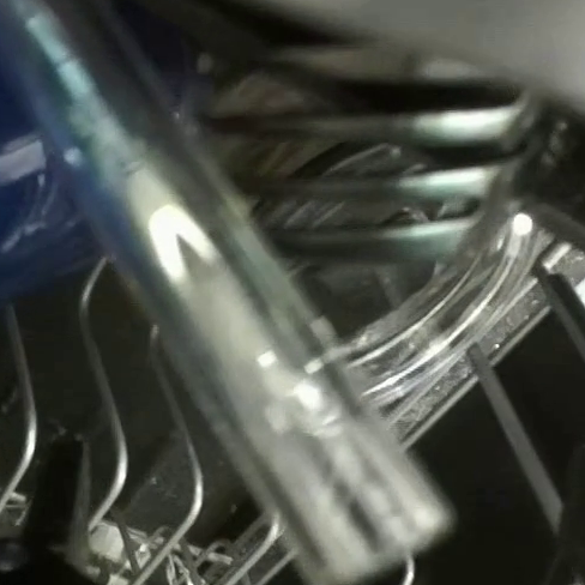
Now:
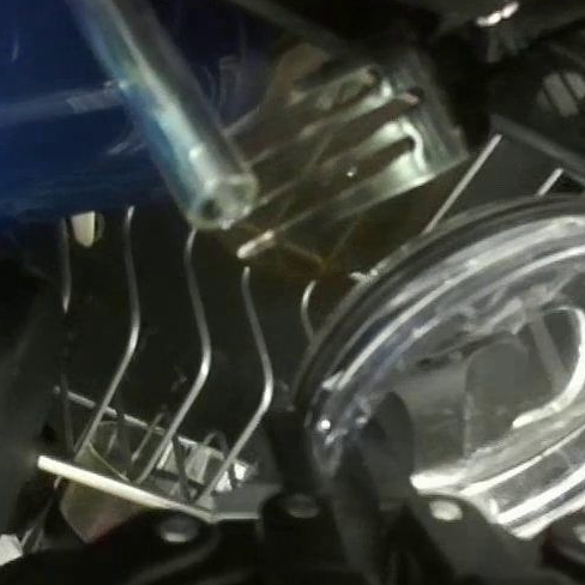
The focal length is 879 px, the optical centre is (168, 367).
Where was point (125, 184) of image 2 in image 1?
[31, 276]
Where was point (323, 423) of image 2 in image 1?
moved
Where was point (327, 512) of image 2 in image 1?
on the gripper
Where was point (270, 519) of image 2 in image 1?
on the gripper
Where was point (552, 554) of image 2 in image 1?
on the gripper
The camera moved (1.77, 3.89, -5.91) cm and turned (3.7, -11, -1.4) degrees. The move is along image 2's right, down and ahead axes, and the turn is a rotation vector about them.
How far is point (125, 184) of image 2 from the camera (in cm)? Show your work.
Match in image 1: (31, 276)
Lens distortion: small
Corrected for the turn = (31, 276) rotated by (-3.7, 11, 1.4) degrees = (203, 333)
Disparity in y = 333 - 184 = 149 px
Pixels from centre = 333 - 367 = -34 px
Depth = (focal length * move down - pixels from centre * move ahead) / disparity = (879 * 3.89 - (-34) * (-5.91)) / 149 = (3419.31 - 200.94) / 149 = 3218.37 / 149 = 21.6 cm
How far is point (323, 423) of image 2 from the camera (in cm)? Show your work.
Match in image 1: it moved, so can't triangulate
Depth ≈ 16.4 cm
